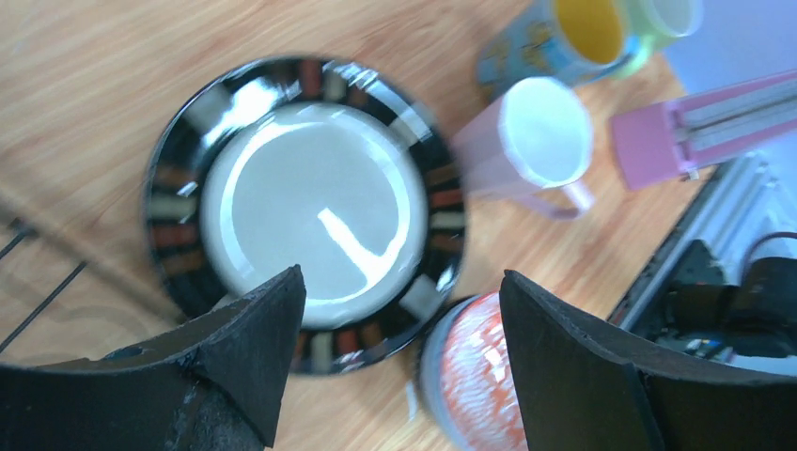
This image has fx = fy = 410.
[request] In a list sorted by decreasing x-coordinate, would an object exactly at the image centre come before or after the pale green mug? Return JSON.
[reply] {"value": "after"}
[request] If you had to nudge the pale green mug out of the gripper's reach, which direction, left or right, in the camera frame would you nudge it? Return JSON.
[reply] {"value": "right"}
